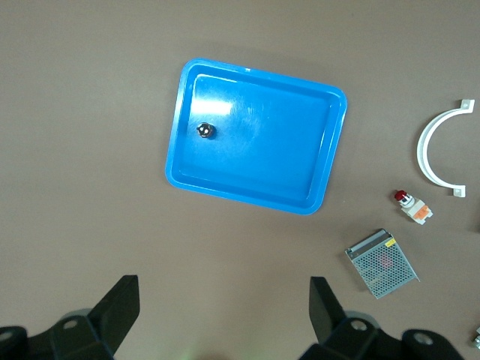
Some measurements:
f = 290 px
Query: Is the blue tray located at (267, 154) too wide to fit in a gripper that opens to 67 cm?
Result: no
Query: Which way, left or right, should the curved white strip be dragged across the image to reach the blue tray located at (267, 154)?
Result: left
